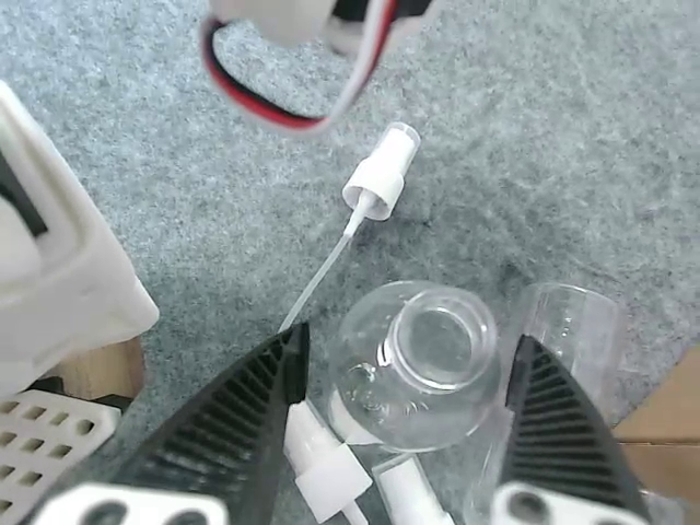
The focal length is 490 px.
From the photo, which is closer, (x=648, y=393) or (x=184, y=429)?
(x=184, y=429)

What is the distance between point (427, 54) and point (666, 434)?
199 millimetres

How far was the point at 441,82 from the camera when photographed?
0.814ft

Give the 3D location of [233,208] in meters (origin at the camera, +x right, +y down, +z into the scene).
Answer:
(-0.054, -0.024, 0.212)

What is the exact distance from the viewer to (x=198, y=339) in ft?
0.63

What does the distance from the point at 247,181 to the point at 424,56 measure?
0.371ft

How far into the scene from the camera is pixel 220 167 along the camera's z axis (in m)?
0.22

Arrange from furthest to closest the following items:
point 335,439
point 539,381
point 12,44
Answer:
point 12,44 > point 335,439 > point 539,381

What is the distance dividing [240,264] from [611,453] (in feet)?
0.50

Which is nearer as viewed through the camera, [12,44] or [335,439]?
[335,439]

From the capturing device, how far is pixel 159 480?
0.264ft

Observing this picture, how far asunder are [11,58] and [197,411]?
8.36 inches

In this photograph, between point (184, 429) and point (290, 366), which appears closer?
point (184, 429)

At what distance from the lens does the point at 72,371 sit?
0.530ft

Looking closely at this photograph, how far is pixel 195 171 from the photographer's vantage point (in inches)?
8.44

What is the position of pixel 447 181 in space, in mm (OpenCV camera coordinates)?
(41, -39, 231)

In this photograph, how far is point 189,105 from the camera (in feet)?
0.74

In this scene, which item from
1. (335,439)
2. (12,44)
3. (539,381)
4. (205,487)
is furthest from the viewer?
(12,44)

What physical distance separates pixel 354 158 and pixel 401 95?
43 millimetres

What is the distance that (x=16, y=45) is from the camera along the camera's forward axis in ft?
0.73

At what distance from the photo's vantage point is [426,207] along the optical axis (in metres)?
0.22

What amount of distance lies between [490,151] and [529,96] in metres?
0.04

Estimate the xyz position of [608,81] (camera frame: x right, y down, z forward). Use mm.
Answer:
(132, -97, 264)
